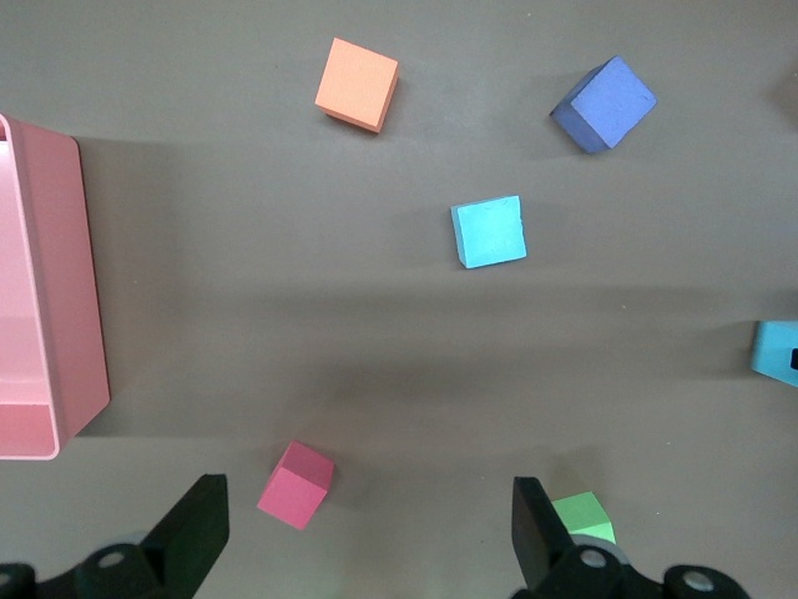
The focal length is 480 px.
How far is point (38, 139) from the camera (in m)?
0.432
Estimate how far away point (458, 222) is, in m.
0.469
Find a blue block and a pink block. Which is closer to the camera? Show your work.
Blue block: pixel (611, 100), depth ~ 43.8 cm
Pink block: pixel (297, 486), depth ~ 52.7 cm
Compare the depths: 43.8 < 52.7
Closer to the camera: blue block
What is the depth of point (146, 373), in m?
0.556
